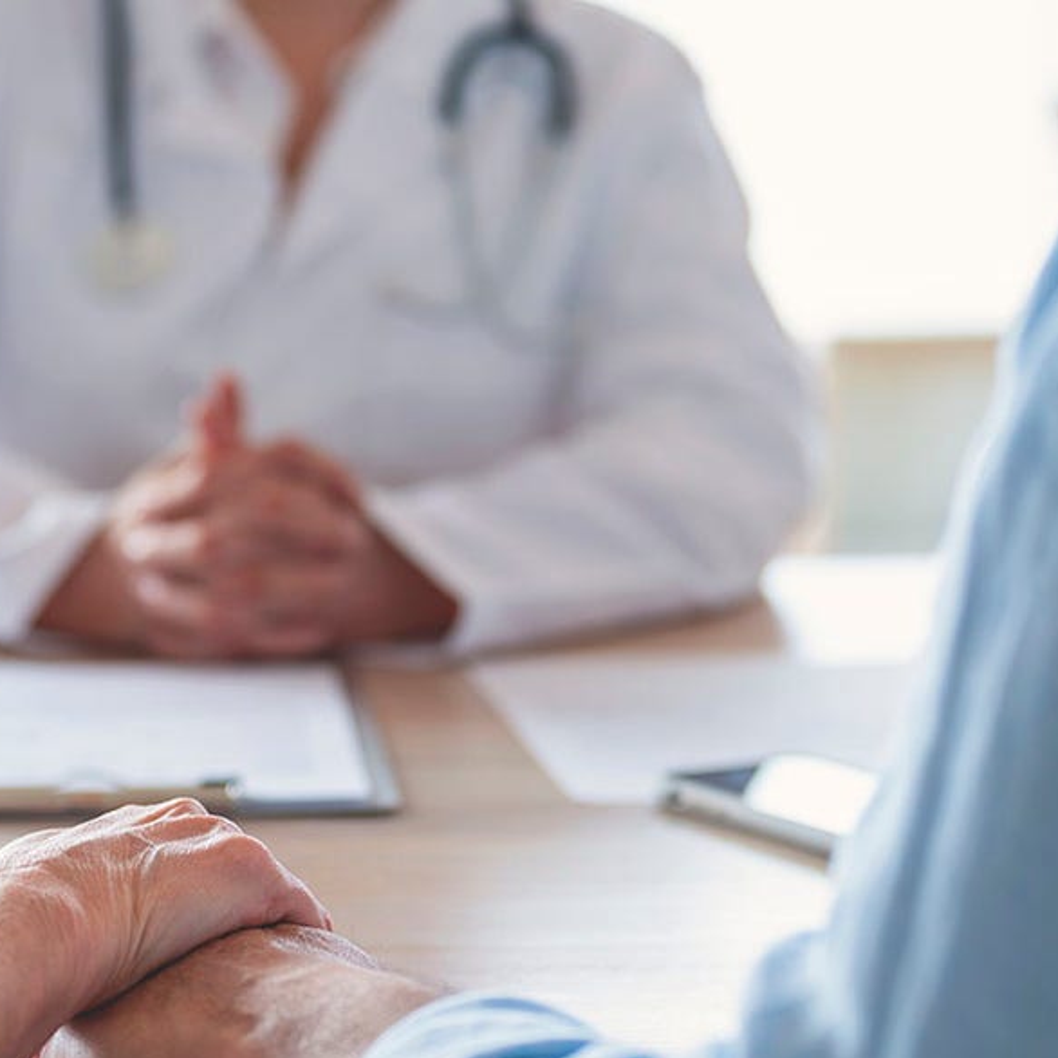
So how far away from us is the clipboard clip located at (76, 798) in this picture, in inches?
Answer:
Roughly 49.4 inches.
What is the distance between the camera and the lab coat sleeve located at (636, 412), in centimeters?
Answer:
Roughly 171.1 centimeters from the viewpoint.
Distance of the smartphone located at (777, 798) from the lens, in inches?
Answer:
Looks like 49.4 inches.
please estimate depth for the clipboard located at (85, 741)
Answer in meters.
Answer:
Estimated at 1.347 meters.
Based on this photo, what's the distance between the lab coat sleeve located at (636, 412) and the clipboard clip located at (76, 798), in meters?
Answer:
Somewhere around 0.561 meters.
